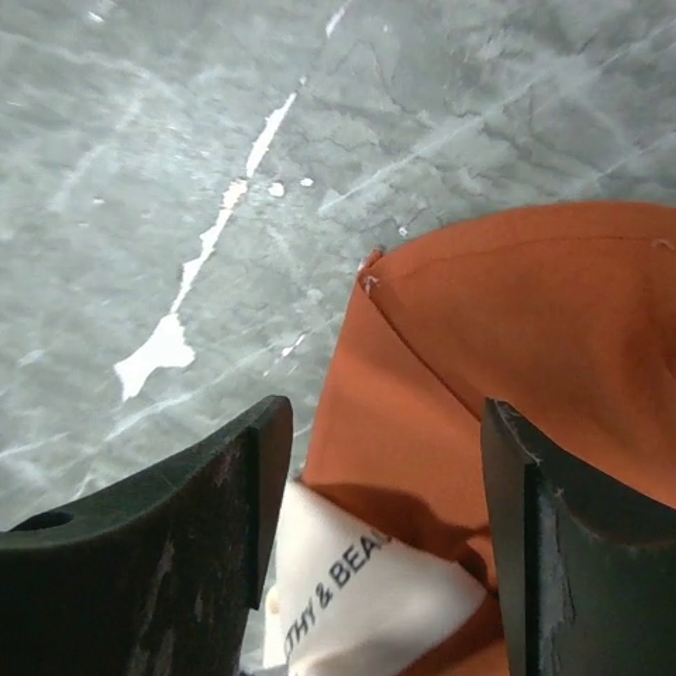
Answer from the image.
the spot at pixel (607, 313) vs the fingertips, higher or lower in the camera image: higher
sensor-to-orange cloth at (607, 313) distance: 16.7 centimetres
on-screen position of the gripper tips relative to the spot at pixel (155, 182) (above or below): below
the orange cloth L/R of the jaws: right
